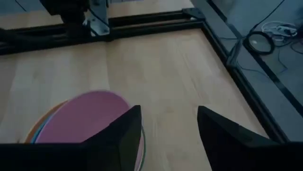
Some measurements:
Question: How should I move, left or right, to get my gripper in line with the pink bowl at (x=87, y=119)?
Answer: For the pink bowl at (x=87, y=119), it's left.

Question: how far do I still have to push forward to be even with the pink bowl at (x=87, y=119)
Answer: Roughly 127 millimeters.

